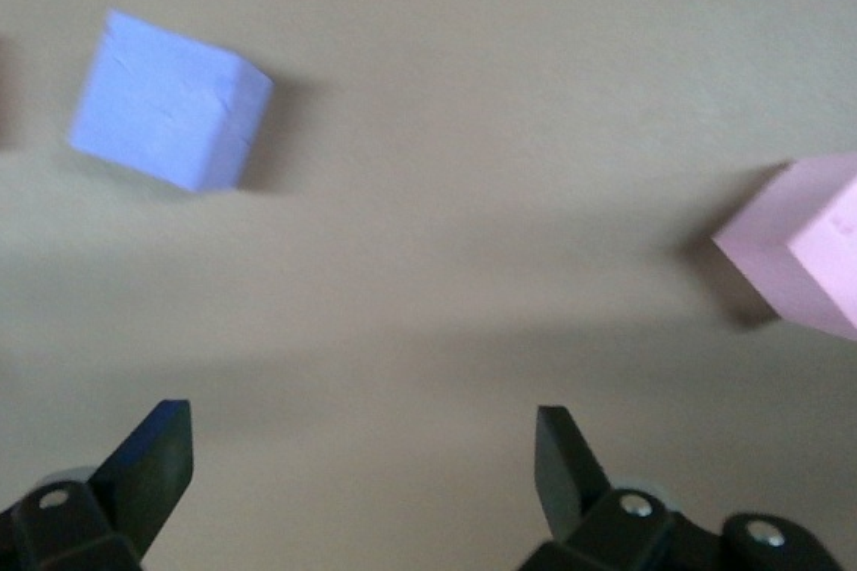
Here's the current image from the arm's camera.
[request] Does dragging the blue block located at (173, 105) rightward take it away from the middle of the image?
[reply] No.
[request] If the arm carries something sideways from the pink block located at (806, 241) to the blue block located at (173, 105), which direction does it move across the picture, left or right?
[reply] Left.
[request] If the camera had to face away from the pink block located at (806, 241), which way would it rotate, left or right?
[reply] Left.
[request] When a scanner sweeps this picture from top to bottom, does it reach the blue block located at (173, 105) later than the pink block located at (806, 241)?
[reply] No.
